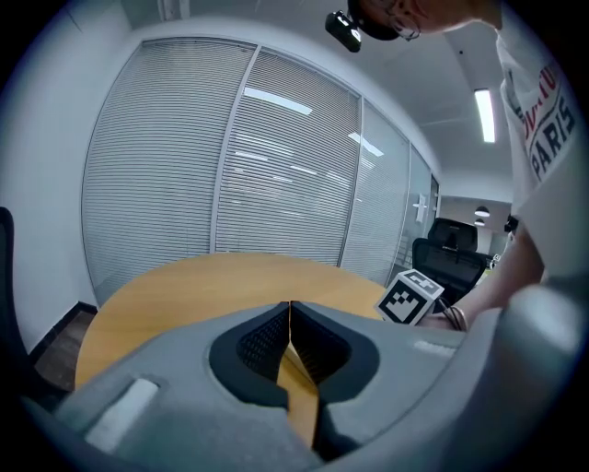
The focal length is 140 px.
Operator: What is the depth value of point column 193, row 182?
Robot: 69.4 cm
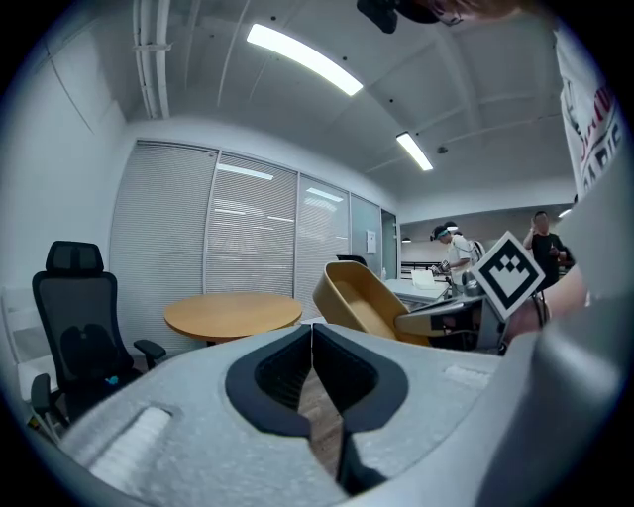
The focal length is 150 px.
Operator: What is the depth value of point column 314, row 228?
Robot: 218.5 cm
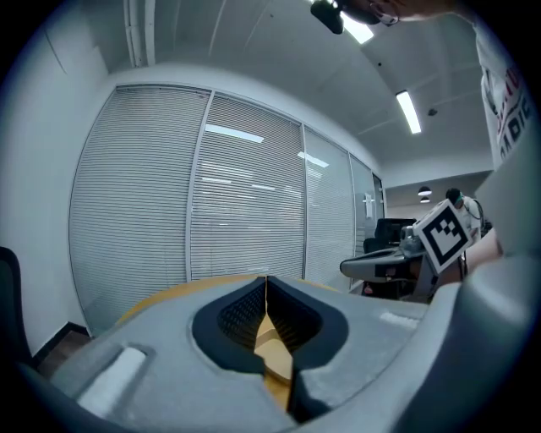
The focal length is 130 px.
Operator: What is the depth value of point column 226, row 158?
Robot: 96.1 cm
